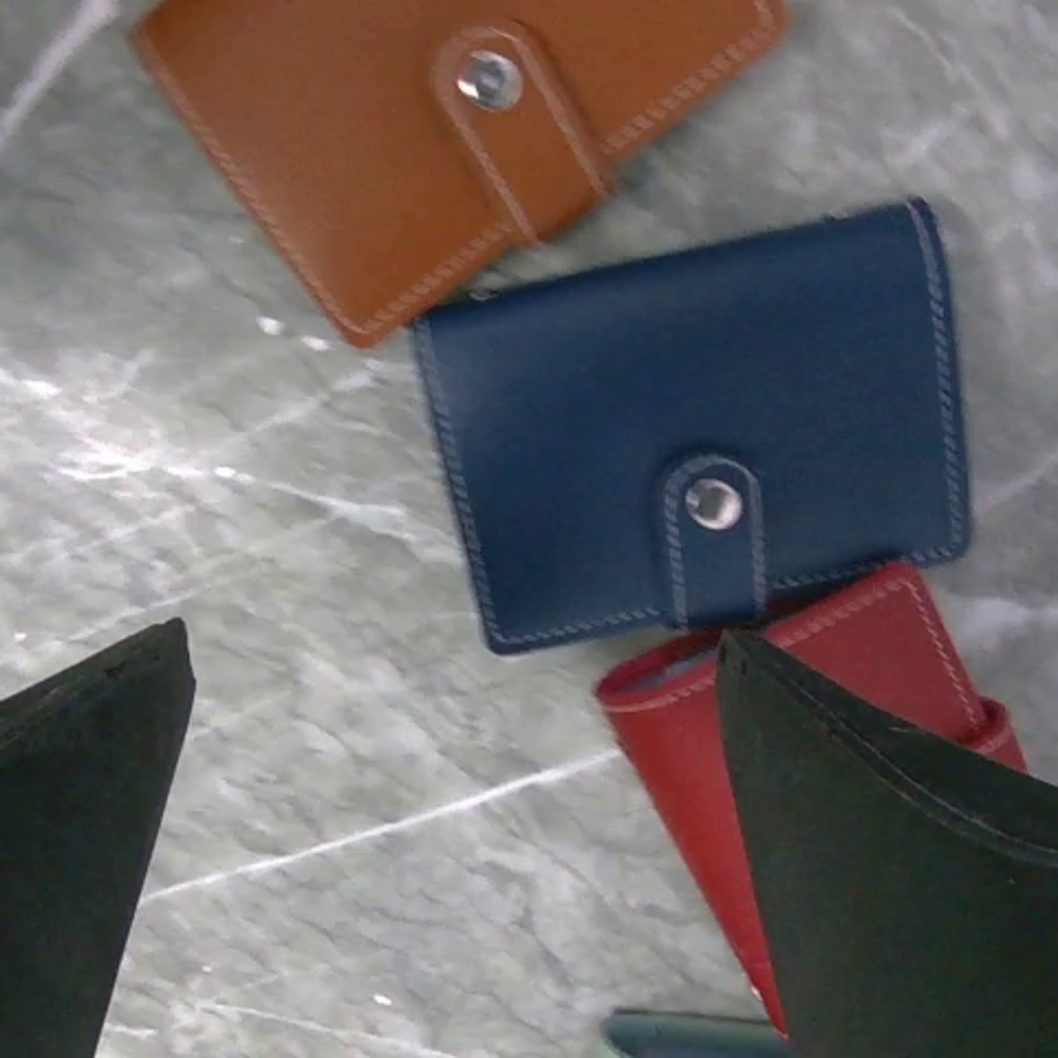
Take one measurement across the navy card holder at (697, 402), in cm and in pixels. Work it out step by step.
Real size: about 10.3 cm
Edges: (451, 493), (957, 382)
Apparent size = sqrt((957 - 451)^2 + (493 - 382)^2) = 518 px
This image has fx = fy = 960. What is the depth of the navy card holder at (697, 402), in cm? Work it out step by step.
Distance from the camera = focal length * real size / apparent size = 960 * 10.3 / 518 = 19.1 cm
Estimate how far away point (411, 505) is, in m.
0.221
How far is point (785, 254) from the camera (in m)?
0.185
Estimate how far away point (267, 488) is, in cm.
22.2
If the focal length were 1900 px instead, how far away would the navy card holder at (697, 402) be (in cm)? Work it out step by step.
Distance from the camera = focal length * real size / apparent size = 1900 * 10.3 / 518 = 37.8 cm
